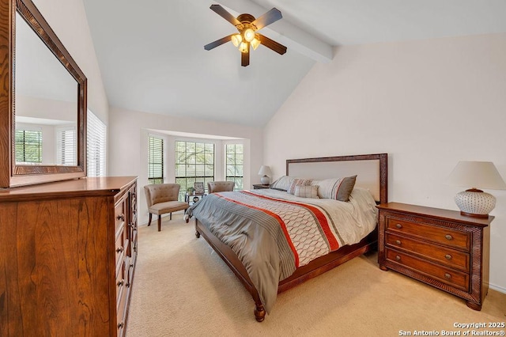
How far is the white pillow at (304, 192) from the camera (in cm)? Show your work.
Edge pixels: (294, 190), (317, 192)
True size ≈ 36.7 cm
Apparent size = √((317 - 294)² + (192 - 190)²) = 23 px
Focal length ≈ 200 px
Depth = focal length × true size / apparent size = 200 × 36.7 / 23 = 319.1 cm
